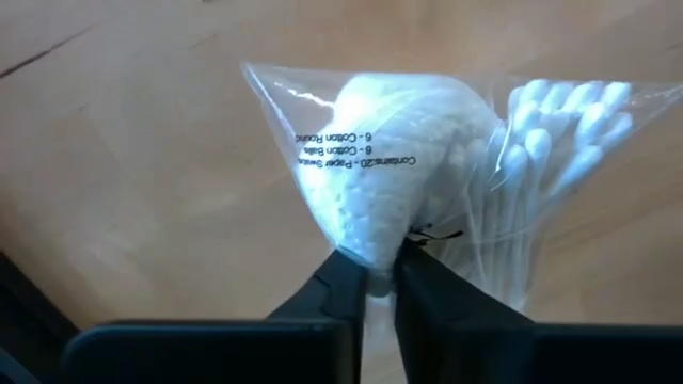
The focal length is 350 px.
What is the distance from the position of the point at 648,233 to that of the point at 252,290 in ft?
0.447

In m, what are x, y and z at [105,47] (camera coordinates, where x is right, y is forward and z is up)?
(-0.061, 0.088, 0.038)

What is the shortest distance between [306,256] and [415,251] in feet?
0.128

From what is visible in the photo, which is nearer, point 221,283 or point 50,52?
point 50,52

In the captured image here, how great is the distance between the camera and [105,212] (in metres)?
0.104

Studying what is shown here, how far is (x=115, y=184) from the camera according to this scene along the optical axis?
101mm

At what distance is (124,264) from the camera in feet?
0.362

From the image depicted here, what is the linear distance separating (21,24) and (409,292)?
11.5 cm

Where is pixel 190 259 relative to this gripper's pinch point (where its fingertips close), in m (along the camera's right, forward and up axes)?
(-0.060, 0.002, -0.002)

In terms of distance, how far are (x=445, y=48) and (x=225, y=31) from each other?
0.058 meters

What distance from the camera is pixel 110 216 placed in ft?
0.343

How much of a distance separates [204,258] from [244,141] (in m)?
0.042

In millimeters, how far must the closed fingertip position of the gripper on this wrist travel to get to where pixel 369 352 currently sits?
45

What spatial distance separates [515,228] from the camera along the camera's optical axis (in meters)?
0.108

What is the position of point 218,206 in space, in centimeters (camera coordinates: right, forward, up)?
(-3.8, 10.5, -0.4)

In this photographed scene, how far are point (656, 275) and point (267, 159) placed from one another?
142 millimetres

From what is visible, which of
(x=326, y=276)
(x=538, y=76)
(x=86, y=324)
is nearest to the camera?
(x=326, y=276)

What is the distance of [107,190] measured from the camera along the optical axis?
4.00 inches

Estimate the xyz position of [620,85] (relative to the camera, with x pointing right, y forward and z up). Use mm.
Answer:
(80, 99, 31)

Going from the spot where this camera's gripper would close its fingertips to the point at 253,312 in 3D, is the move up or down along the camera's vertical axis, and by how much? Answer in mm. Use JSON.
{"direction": "down", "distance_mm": 22}

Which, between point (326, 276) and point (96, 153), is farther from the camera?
point (96, 153)

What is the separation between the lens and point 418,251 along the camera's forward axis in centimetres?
9.0

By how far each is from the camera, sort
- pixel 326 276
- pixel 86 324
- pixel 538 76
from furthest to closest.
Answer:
1. pixel 86 324
2. pixel 538 76
3. pixel 326 276

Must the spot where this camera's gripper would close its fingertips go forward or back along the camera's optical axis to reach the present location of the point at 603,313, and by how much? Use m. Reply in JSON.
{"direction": "forward", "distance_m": 0.018}

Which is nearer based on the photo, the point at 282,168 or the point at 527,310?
the point at 282,168

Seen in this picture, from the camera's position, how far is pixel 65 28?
0.283ft

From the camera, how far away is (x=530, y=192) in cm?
10.4
